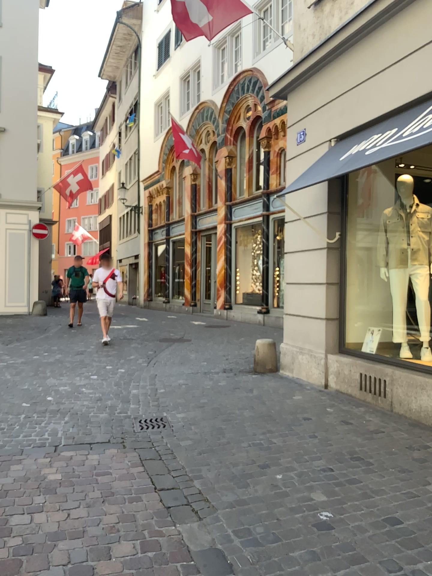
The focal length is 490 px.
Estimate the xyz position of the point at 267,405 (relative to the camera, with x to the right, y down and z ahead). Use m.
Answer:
(0.50, 1.16, 4.76)

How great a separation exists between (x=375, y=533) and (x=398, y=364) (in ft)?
7.35

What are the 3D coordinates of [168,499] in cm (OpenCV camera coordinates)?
(-28, 126, 286)

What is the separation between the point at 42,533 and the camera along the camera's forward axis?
242 cm

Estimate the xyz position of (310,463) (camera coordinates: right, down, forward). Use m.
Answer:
(0.64, 1.22, 3.34)

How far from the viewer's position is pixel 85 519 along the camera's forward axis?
2566 millimetres

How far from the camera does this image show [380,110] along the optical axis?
4.59 m

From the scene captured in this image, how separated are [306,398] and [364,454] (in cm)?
148

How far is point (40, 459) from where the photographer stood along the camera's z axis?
336 centimetres

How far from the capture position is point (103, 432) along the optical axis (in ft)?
13.2

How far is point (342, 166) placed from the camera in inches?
169

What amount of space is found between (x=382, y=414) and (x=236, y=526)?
2.31 meters

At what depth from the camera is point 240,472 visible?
10.6 ft

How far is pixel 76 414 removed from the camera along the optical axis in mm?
4480

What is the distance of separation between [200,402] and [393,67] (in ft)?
12.1

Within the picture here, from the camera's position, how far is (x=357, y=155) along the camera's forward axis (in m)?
4.23

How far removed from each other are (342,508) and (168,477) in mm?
1118
